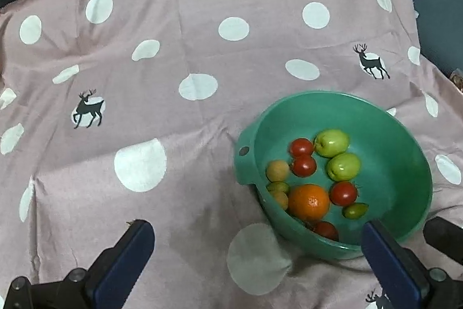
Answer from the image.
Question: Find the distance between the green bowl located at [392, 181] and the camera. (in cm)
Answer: I'd estimate 29.2cm.

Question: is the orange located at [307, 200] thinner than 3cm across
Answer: No.

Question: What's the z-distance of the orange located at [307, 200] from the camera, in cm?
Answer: That's 24.7cm.

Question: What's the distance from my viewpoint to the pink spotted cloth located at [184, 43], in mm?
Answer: About 464mm from the camera.

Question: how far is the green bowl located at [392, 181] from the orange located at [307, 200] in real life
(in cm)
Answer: It comes to 13.4cm.

